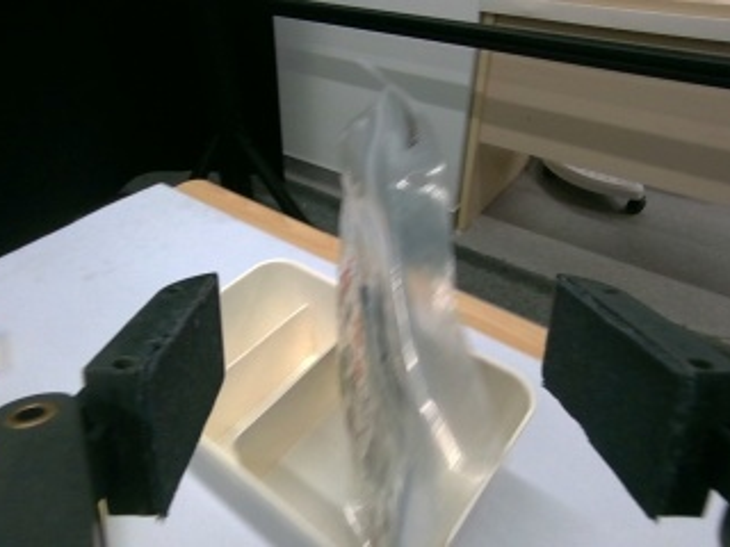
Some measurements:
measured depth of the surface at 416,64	1.43 meters
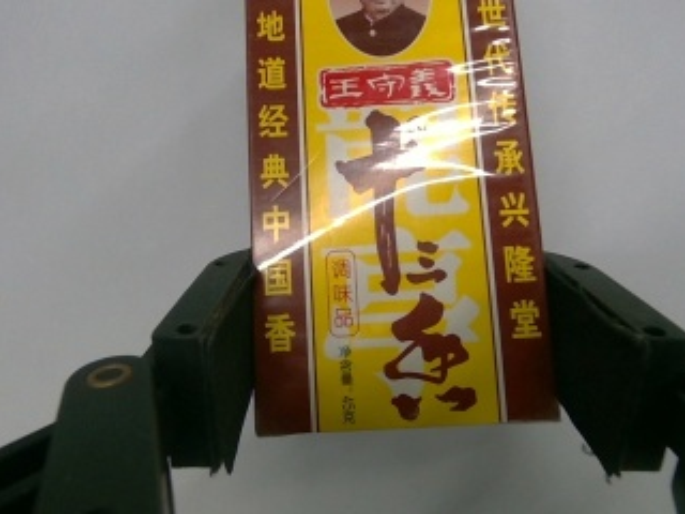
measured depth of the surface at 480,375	0.08 meters
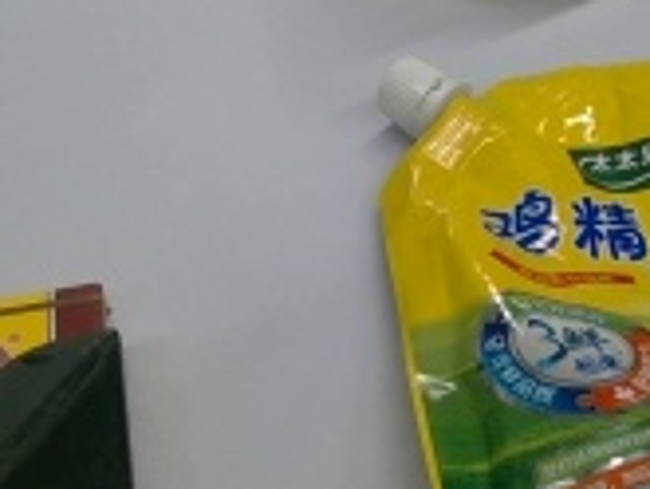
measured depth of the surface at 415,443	0.19 meters
